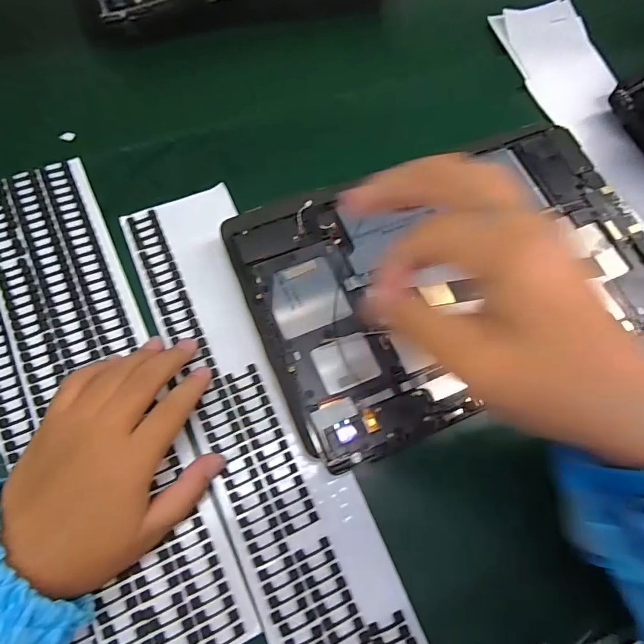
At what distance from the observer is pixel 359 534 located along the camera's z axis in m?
0.22

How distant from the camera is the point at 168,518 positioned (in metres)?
0.20

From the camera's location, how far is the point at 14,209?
27.2 centimetres

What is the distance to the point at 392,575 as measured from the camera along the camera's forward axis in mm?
212

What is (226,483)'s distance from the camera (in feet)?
0.73

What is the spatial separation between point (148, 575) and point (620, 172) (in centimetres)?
41.0

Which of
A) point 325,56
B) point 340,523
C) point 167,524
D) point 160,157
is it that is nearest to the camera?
point 167,524

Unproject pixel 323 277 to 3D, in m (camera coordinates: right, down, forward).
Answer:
(0.000, -0.025, 0.246)

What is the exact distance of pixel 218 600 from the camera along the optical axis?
0.658 feet

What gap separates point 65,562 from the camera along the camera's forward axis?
0.17 meters

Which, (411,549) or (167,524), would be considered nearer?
(167,524)

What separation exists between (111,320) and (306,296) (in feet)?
0.39

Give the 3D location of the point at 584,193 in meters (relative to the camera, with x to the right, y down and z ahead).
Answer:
(0.168, -0.081, 0.278)

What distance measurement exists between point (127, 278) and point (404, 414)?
0.19m

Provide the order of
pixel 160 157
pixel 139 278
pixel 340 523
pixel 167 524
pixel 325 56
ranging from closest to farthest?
pixel 167 524
pixel 340 523
pixel 139 278
pixel 160 157
pixel 325 56

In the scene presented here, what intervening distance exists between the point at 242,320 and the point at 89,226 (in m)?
0.12

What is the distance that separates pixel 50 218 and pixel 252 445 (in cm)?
19.6

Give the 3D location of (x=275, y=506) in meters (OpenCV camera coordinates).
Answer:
(-0.026, 0.101, 0.220)

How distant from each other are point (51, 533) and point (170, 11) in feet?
1.19

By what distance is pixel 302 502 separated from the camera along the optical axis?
22.2 centimetres

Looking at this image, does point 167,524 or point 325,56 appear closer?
point 167,524

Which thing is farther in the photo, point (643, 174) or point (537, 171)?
point (643, 174)

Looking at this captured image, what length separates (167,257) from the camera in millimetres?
271
